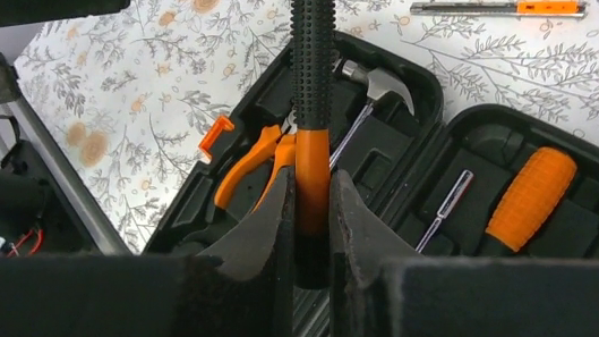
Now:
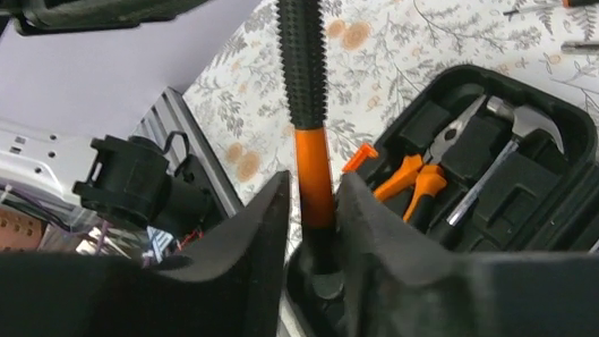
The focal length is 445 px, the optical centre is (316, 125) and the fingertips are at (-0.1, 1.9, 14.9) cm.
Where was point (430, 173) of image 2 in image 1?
[289, 143]
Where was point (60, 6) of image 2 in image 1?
out of view
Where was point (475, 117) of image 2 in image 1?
[330, 82]
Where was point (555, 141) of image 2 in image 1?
[406, 103]
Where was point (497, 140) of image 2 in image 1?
[353, 104]
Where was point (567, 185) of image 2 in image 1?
[418, 146]
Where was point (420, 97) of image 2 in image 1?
[276, 62]
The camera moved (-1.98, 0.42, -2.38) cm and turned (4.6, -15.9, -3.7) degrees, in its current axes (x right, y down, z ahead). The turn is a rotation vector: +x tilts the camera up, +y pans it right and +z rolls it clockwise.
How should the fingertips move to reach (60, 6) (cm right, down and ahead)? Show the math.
Same point in image 1: out of view, so can't triangulate
Estimated depth ≈ 13.0 cm
Right of the camera = (x − centre x) × depth / focal length = (60 − 316) × 13.0 / 445 = -7.5 cm
Down from the camera = (y − centre y) × depth / focal length = (6 − 125) × 13.0 / 445 = -3.5 cm
Offset = (right, down, depth) − fingertips = (-7.5, -3.5, 13.0) − (-0.1, 1.9, 14.9) = (-7.4, -5.4, -1.9) cm
Between the fingers? no
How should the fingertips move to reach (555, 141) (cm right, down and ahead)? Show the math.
Same point in image 1: (406, 103)
Lens distortion: small
Without the rotation = (406, 103) rotated by (-4.6, 15.9, 3.7) degrees = (546, 149)
Parallax in x = 546 − 555 = -9 px, too small to triangulate
Estimated depth ≈ 30.4 cm
Right of the camera ≈ 16.5 cm
Down from the camera ≈ 1.1 cm
Offset = (right, down, depth) − fingertips = (16.5, 1.1, 30.4) − (-0.1, 1.9, 14.9) = (16.6, -0.8, 15.5) cm
Between the fingers? no
